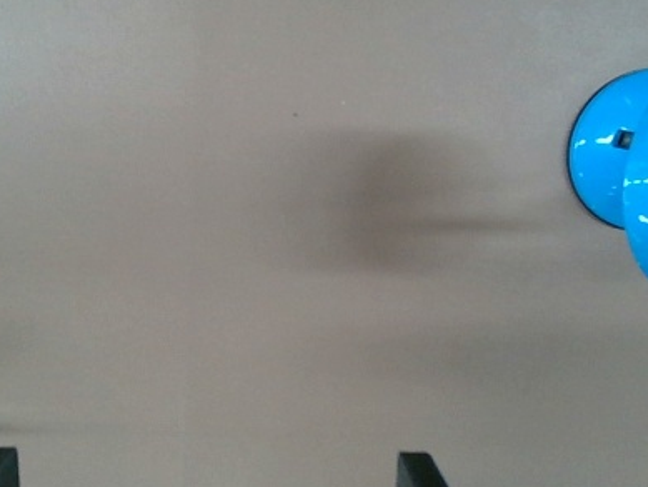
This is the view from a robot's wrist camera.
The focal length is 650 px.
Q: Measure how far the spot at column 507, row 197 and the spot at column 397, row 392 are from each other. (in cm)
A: about 20.6 centimeters
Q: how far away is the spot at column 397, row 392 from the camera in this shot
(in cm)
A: about 61.8 centimeters
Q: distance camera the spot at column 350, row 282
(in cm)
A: about 59.2 centimeters
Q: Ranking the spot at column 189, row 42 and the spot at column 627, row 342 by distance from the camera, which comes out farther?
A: the spot at column 627, row 342
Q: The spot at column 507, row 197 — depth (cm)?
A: about 59.3 centimeters
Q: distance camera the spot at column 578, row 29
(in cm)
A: about 57.1 centimeters
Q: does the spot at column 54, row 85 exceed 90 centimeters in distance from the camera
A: no
